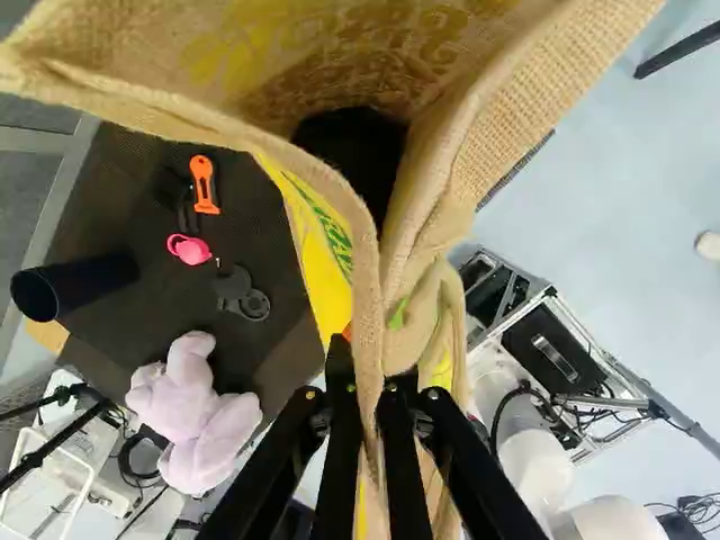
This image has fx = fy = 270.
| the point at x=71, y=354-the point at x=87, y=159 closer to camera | point at x=87, y=159 |
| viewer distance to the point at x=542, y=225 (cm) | 110.3 |
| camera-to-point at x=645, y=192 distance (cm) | 103.9 |
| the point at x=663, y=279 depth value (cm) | 113.4 |
